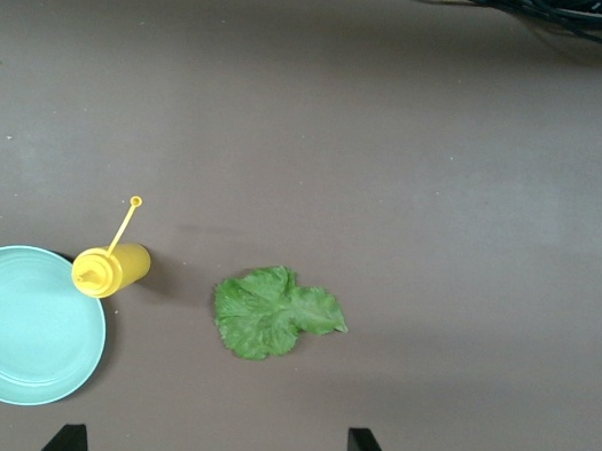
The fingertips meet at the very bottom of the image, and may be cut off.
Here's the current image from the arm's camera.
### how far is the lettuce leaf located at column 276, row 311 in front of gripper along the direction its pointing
39.1 centimetres.

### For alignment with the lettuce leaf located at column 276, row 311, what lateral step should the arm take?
Right by 4.8 centimetres.

